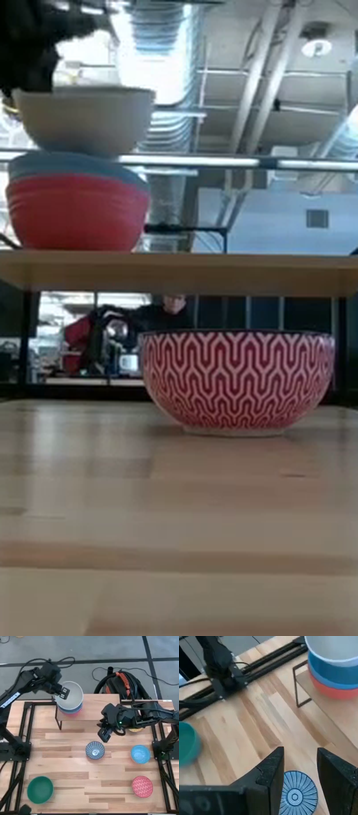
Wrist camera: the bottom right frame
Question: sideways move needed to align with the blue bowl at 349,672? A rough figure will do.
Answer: Looks like 12 centimeters to the right.

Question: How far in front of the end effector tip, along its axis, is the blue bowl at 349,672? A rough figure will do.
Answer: I'd say 26 centimeters.

